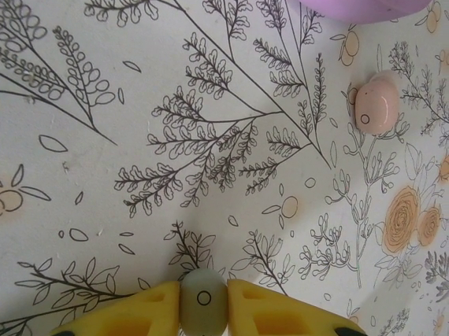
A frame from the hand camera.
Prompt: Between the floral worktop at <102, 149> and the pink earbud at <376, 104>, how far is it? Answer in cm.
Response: 11 cm.

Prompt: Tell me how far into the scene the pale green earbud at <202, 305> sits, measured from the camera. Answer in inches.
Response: 3 in.

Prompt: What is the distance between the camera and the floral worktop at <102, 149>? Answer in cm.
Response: 8 cm.

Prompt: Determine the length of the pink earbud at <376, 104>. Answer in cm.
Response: 3 cm.

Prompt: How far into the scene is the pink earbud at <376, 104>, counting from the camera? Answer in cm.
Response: 12 cm.

